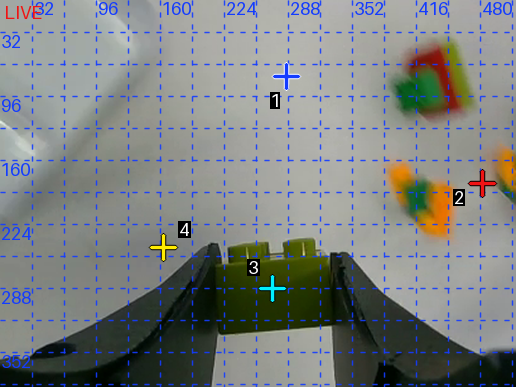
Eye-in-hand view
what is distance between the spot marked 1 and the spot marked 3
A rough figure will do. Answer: 25 cm.
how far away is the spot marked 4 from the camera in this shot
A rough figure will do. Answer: 31 cm.
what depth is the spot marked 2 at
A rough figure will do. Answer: 47 cm.
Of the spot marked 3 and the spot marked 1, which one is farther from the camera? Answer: The spot marked 1.
